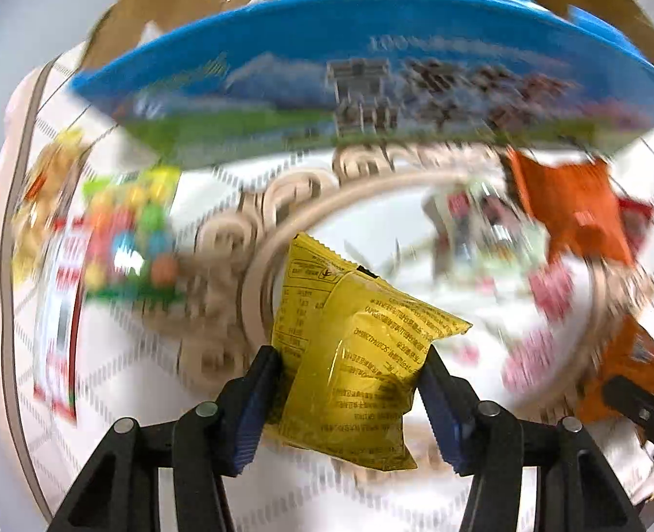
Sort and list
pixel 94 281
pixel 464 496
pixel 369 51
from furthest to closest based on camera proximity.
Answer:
1. pixel 94 281
2. pixel 464 496
3. pixel 369 51

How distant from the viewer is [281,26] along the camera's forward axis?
7.0 centimetres

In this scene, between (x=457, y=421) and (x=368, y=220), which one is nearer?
(x=457, y=421)

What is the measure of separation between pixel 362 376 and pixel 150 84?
13.2 centimetres

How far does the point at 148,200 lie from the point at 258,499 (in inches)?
7.49

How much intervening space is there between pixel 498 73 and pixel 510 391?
0.18 metres

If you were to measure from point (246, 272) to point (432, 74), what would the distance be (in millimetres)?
142

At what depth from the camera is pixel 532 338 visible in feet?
0.52

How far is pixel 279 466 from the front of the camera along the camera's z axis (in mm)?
134

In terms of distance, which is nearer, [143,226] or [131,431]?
[131,431]

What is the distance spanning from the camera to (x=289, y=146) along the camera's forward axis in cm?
16.6

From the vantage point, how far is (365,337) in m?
0.10

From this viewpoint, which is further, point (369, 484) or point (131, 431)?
point (369, 484)

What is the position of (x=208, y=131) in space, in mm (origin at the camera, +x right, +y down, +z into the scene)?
(-61, -68, 133)

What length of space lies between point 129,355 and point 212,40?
17.1 centimetres

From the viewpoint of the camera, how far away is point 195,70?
0.09m

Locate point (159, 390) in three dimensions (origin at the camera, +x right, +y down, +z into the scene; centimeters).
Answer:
(-9.9, 7.2, 14.5)

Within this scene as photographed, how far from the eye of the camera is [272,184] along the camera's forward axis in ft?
0.60

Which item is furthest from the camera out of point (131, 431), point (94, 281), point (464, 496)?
point (94, 281)

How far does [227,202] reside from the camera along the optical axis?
184 mm

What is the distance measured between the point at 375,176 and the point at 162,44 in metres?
0.14

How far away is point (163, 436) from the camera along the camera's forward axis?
65 millimetres

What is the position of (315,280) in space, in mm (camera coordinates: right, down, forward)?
(-4, 6, 115)
